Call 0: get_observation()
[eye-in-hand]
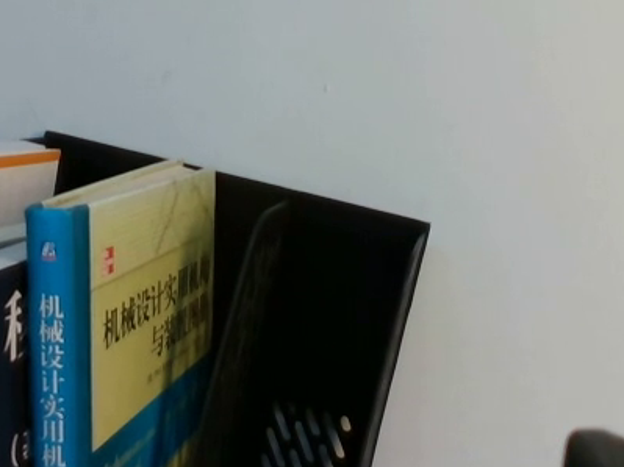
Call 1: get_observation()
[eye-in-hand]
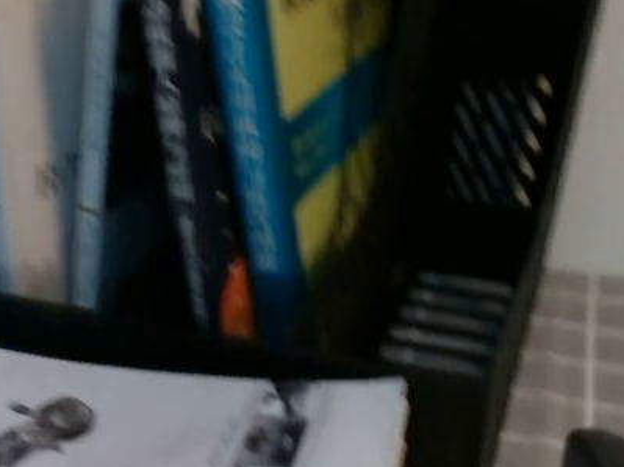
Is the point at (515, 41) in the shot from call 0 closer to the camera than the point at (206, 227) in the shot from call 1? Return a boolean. False
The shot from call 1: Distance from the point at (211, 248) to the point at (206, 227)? ~1.1 cm.
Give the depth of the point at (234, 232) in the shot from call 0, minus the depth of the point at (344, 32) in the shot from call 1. 9.9 cm.
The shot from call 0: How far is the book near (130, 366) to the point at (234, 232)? ~14.9 cm.
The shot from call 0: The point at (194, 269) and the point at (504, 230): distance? ~19.0 cm.
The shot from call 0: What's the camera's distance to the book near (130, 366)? ~47.0 cm.
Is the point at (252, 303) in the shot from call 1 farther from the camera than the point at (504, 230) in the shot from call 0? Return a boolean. False
